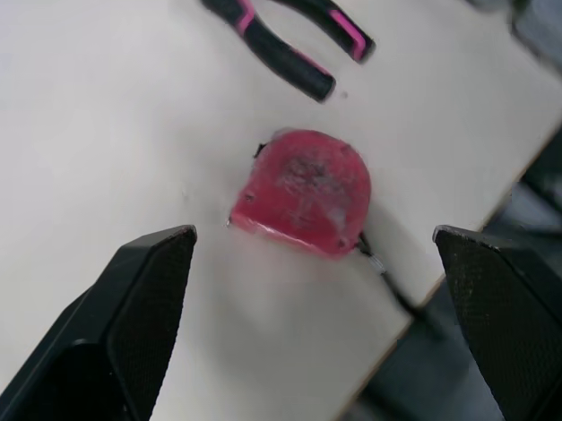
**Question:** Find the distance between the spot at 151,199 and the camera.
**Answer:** 16.4 centimeters

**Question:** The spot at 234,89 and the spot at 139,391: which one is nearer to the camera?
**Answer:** The spot at 139,391

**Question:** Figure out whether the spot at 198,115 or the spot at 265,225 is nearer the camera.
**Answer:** The spot at 265,225

